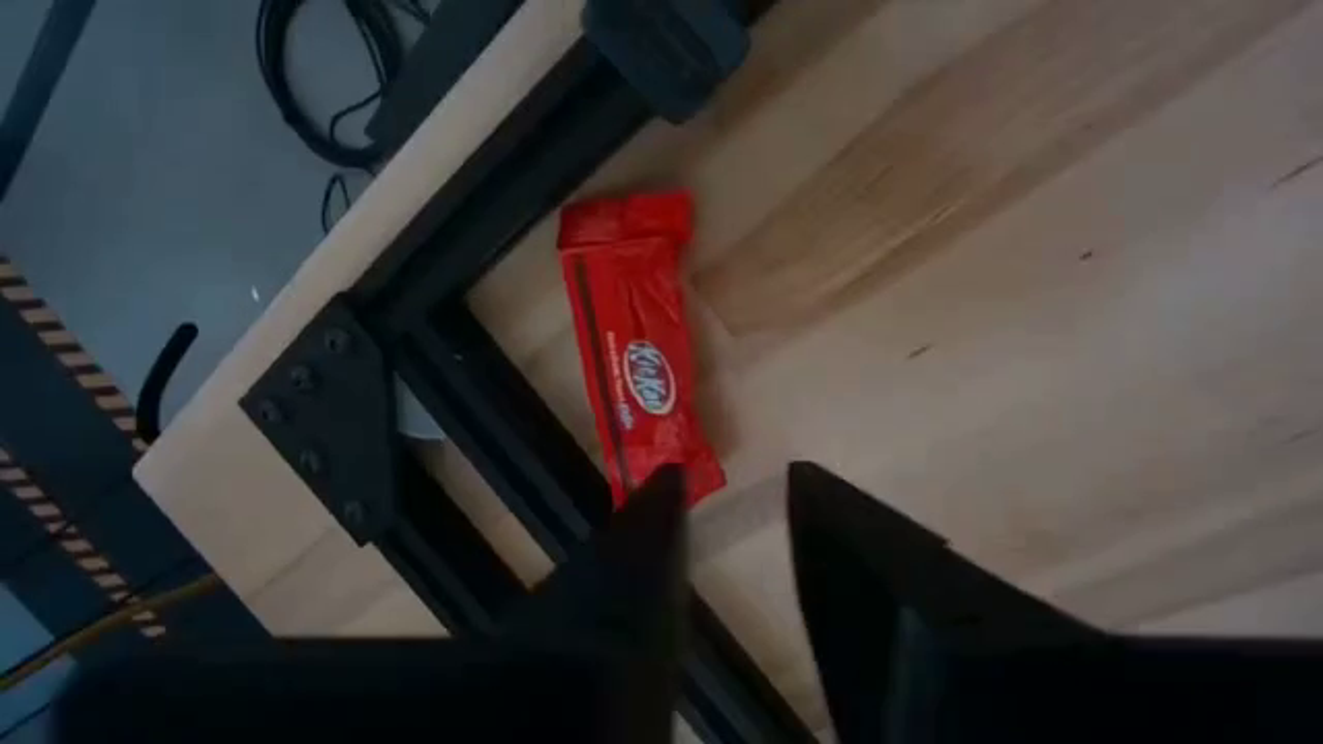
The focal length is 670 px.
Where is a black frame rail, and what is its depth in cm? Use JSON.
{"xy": [397, 327], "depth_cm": 18.4}
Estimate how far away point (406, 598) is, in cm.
24.0
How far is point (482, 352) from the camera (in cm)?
18.9
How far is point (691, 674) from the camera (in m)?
0.203
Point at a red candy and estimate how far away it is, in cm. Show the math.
Location: (627, 234)
Opposite edges: (581, 359), (690, 346)
Span in pixels = sqrt((690 - 581)^2 + (359 - 346)^2) = 110 px
Actual span: about 2.8 cm
Distance from the camera = focal length * actual span / span in pixels = 670 * 2.8 / 110 = 17.1 cm
